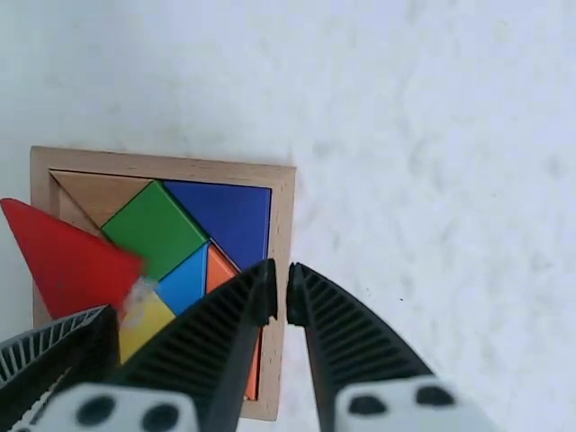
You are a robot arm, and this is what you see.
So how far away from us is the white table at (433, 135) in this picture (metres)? I'd say 0.172 metres.
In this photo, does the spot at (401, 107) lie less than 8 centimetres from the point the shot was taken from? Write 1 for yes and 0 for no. 0
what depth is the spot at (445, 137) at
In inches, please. 6.8 inches from the camera.
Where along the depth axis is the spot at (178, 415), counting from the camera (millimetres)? It's 74 millimetres away.
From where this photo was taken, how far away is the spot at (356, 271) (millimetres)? About 185 millimetres from the camera.
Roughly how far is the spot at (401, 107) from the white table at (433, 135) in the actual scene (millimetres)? Best guess: 18 millimetres.
